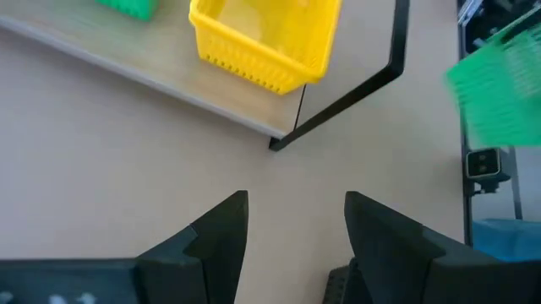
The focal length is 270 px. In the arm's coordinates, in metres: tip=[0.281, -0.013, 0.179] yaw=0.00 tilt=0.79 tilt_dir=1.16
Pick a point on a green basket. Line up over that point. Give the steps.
Green basket: at (494, 78)
Where the gripper would land: (214, 235)
Offset right in the image ≈ 0.223 m
Offset up in the image ≈ 0.137 m
Image right, in the arm's axes = (cos(yaw), sin(yaw)) = (cos(0.00), sin(0.00)) = (1.000, 0.000)
Image up, in the arm's axes = (-sin(yaw), cos(yaw)) = (0.000, 1.000)
Move = offset right × image right + offset up × image up = 0.223 × (1.000, 0.000) + 0.137 × (0.000, 1.000) = (0.223, 0.137) m
Goal = tip + move = (0.281, -0.013) + (0.223, 0.137) = (0.504, 0.124) m
Length of the move = √(0.223² + 0.137²) = 0.262 m
Already lined up (within 0.02 m)? 0.262 ≥ 0.02, so no
